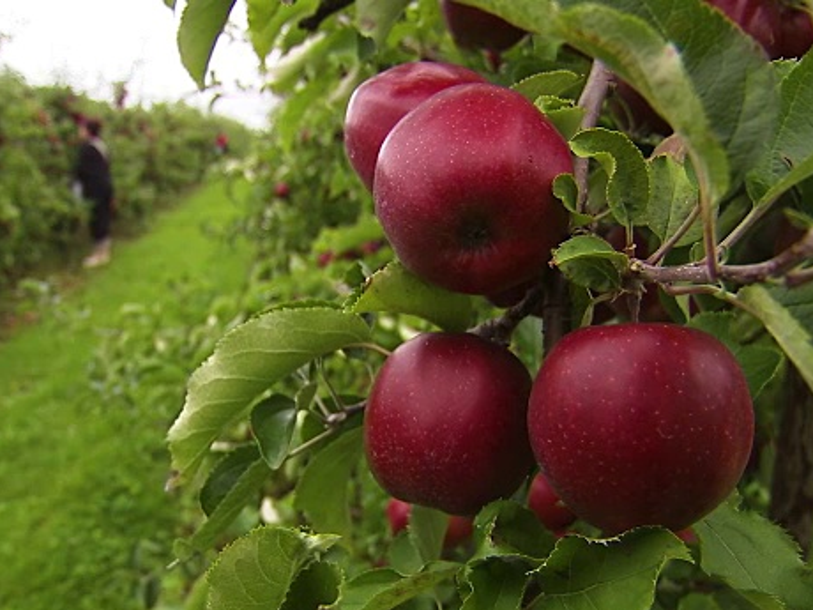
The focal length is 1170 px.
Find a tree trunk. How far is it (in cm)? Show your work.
Pixel: (799, 460)
Edge pixels: (797, 372), (803, 552)
Size in pixels = √((803 − 797)² + (552 − 372)²) = 180 px
Real size ≈ 12.7 cm
Depth = focal length × real size ÷ size in pixels = 1170 × 12.7 ÷ 180 = 82.5 cm
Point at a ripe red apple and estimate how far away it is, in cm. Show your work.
Pixel: (640, 425)
Edge pixels: (529, 411), (752, 439)
Size in pixels = √((752 − 529)² + (439 − 411)²) = 225 px
Real size ≈ 7.7 cm
Depth = focal length × real size ÷ size in pixels = 1170 × 7.7 ÷ 225 = 40.0 cm
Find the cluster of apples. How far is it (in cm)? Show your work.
Pixel: (476, 388)
Edge pixels: (370, 80), (642, 522)
Size in pixels = √((642 − 370)² + (522 − 80)²) = 519 px
Real size ≈ 19.2 cm
Depth = focal length × real size ÷ size in pixels = 1170 × 19.2 ÷ 519 = 43.3 cm
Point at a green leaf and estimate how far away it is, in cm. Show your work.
Pixel: (253, 372)
Edge pixels: (168, 441), (338, 310)
Size in pixels = √((338 − 168)² + (441 − 310)²) = 215 px
Real size ≈ 8.9 cm
Depth = focal length × real size ÷ size in pixels = 1170 × 8.9 ÷ 215 = 48.4 cm
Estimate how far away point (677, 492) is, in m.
0.404
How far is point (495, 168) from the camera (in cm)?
42.6
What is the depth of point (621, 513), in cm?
41.5
